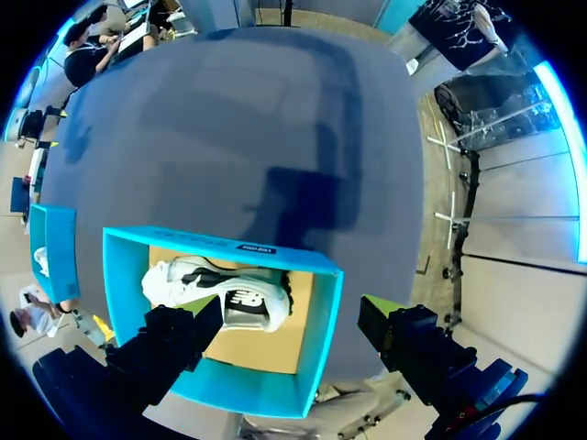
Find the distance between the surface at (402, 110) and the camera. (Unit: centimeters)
Its depth is about 37.3 cm.
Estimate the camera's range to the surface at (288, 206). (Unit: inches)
Maybe 14.0 in.
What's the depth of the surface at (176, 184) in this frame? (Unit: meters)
0.347 m from the camera.
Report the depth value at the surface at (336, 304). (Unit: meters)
Its depth is about 0.216 m.
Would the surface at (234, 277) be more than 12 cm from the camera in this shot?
yes
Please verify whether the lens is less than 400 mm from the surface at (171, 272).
yes
